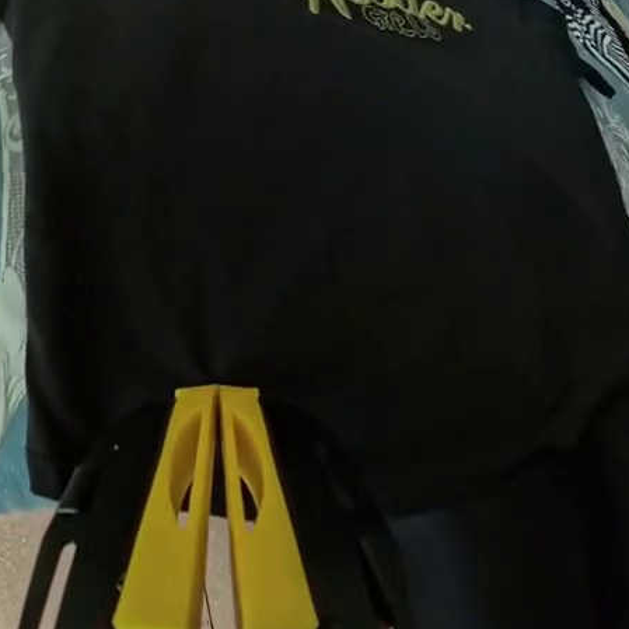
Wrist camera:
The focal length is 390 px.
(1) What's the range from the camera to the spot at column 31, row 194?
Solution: 6.6 in
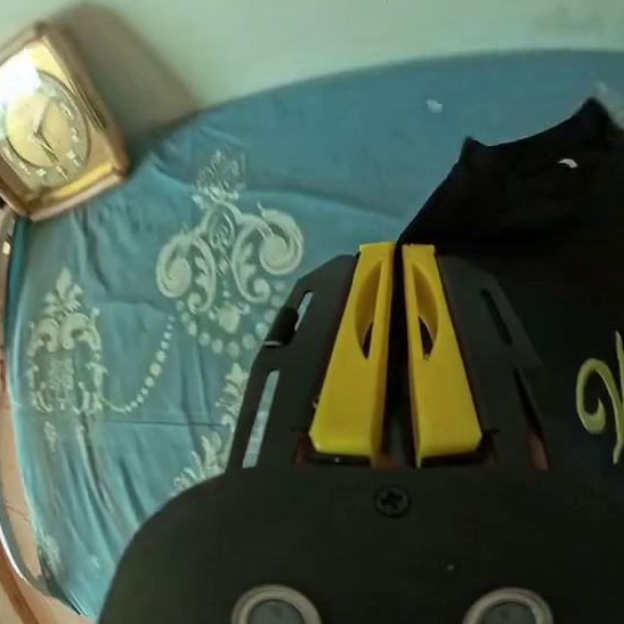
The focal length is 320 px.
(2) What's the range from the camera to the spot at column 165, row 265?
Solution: 19.4 in
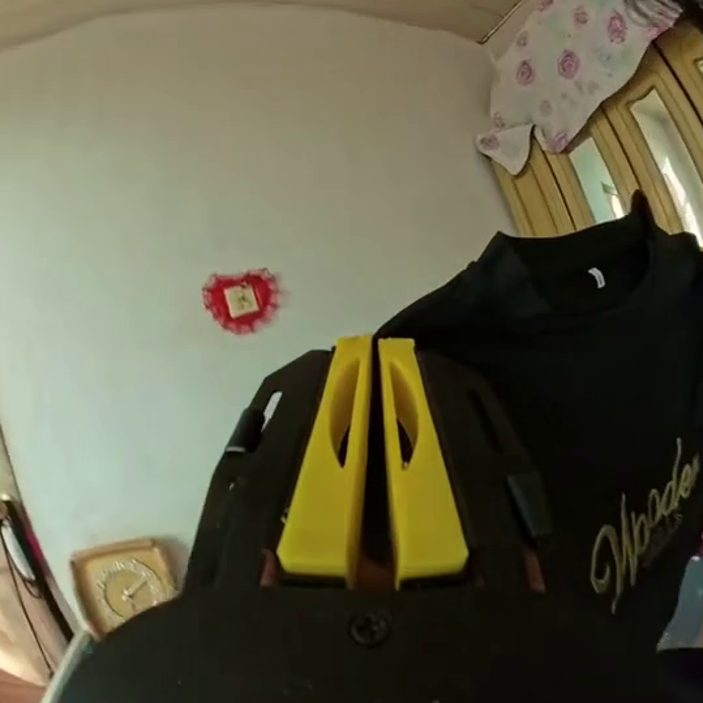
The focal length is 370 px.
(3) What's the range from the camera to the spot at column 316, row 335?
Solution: 57.6 in
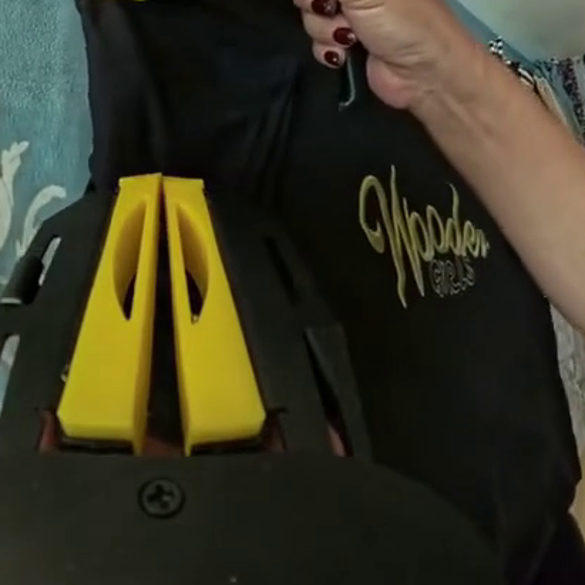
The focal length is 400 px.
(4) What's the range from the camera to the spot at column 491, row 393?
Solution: 15.4 in
